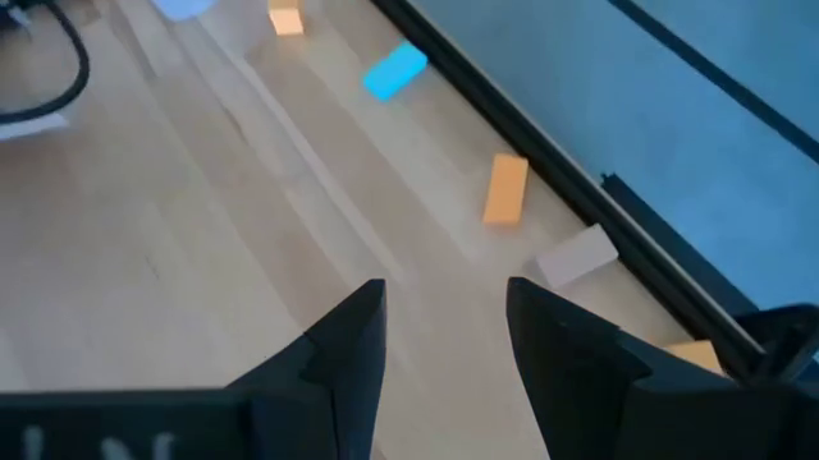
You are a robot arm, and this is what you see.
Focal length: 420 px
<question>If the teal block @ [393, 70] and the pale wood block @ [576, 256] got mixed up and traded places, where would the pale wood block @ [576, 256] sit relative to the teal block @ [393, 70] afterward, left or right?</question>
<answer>left</answer>
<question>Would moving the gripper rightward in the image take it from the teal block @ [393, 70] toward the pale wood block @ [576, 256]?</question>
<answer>yes</answer>
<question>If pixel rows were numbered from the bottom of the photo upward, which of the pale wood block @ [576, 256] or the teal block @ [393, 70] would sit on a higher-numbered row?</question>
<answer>the teal block</answer>
